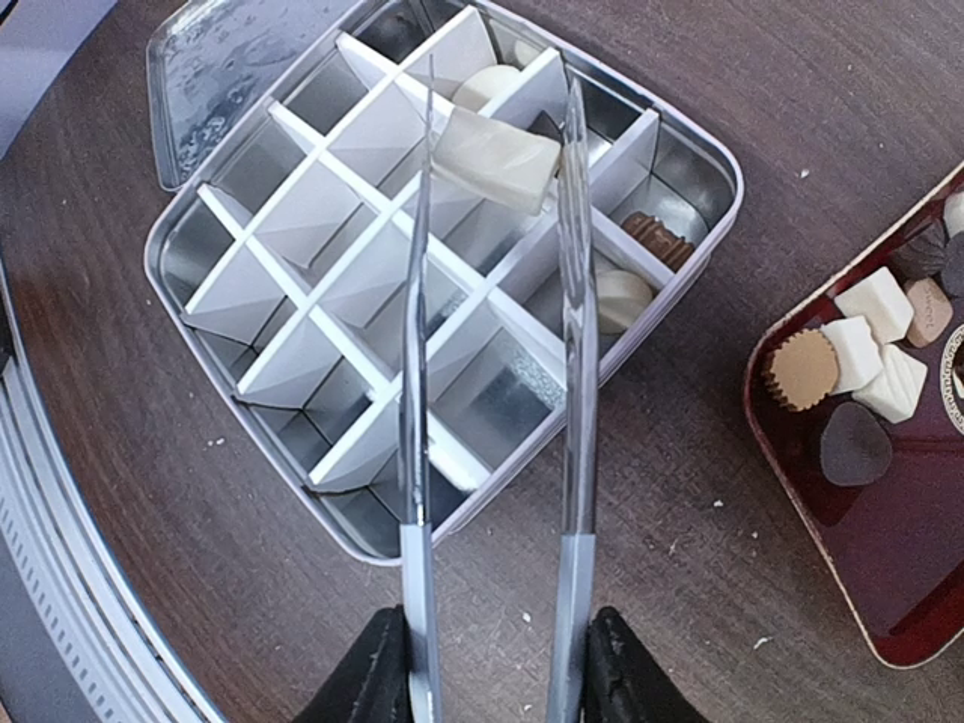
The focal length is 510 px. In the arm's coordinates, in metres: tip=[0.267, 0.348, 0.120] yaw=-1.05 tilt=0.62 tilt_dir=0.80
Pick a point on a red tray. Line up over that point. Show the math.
Red tray: pixel (889, 538)
Where the gripper would land: (549, 538)
Gap right in the image ≈ 0.152 m
Gap up in the image ≈ -0.013 m
Image right, in the arm's axes = (cos(yaw), sin(yaw)) = (cos(-1.05), sin(-1.05)) = (0.498, -0.867)
Image up, in the arm's axes = (-sin(yaw), cos(yaw)) = (0.867, 0.498)
Move = gap right × image right + gap up × image up = 0.152 × (0.498, -0.867) + (-0.013) × (0.867, 0.498) = (0.064, -0.138) m
Goal = tip + move = (0.267, 0.348) + (0.064, -0.138) = (0.331, 0.210) m
Distance to move = √(0.064² + (-0.138)²) = 0.152 m
Lined up before the move (within 0.02 m)? 0.152 ≥ 0.02, so no
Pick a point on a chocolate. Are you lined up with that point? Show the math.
Chocolate: pixel (854, 443)
Where the gripper would land: (549, 538)
Gap right in the image ≈ 0.120 m
Gap up in the image ≈ 0.031 m
Image right, in the arm's axes = (cos(yaw), sin(yaw)) = (cos(-1.05), sin(-1.05)) = (0.498, -0.867)
Image up, in the arm's axes = (-sin(yaw), cos(yaw)) = (0.867, 0.498)
Move = gap right × image right + gap up × image up = 0.120 × (0.498, -0.867) + 0.031 × (0.867, 0.498) = (0.087, -0.089) m
Goal = tip + move = (0.267, 0.348) + (0.087, -0.089) = (0.354, 0.259) m
Distance to move = √(0.087² + (-0.089)²) = 0.124 m
Lined up (within 0.02 m)? 0.124 ≥ 0.02, so no
